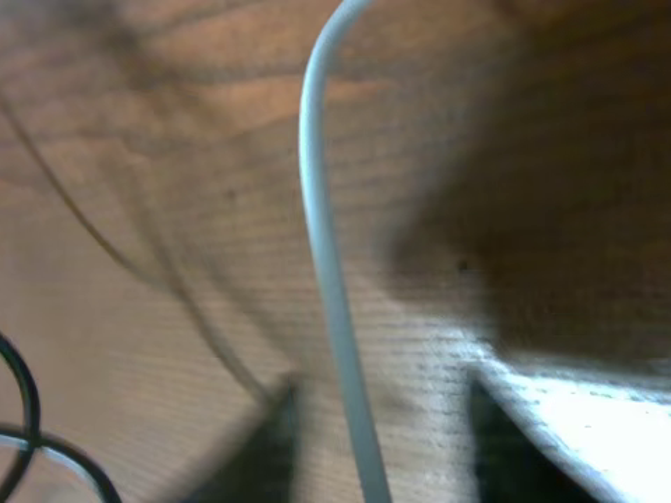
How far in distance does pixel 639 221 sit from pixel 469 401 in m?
0.046

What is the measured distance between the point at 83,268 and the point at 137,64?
0.341 ft

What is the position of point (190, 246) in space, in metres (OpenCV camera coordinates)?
(-0.049, -0.002, 0.160)

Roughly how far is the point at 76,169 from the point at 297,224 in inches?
4.51

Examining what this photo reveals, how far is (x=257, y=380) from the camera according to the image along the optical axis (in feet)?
0.525

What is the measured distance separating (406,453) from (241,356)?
6.6 centimetres

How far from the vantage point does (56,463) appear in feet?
1.043

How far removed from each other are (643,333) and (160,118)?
146 millimetres

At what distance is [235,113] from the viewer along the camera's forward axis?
0.130 metres

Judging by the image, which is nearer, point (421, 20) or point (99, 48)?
point (421, 20)

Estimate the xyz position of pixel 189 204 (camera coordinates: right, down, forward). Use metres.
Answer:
(-0.048, -0.015, 0.154)

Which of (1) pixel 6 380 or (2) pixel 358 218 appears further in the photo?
(1) pixel 6 380

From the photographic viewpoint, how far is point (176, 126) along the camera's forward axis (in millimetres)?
146

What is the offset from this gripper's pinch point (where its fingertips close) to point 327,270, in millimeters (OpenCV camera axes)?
(-10, -29, 32)

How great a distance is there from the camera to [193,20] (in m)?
0.130

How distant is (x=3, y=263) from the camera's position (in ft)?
0.869

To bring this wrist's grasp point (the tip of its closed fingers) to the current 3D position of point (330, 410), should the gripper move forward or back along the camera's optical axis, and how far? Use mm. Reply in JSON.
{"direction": "forward", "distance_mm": 48}

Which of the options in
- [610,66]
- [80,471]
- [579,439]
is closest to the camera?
[610,66]

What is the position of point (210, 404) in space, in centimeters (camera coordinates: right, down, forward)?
(-4.9, 6.0, 18.2)

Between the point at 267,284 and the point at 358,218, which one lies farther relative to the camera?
the point at 267,284

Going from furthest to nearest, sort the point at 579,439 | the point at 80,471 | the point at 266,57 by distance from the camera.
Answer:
the point at 80,471, the point at 266,57, the point at 579,439

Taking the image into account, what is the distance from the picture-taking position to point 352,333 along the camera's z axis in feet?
0.419

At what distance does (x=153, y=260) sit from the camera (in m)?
0.176

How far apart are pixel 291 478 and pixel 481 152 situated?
71 millimetres

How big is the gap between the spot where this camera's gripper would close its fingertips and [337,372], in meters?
0.042

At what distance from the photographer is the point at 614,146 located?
7.7 centimetres

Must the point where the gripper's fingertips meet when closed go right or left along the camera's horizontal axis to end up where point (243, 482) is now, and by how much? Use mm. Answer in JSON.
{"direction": "left", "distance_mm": 19}
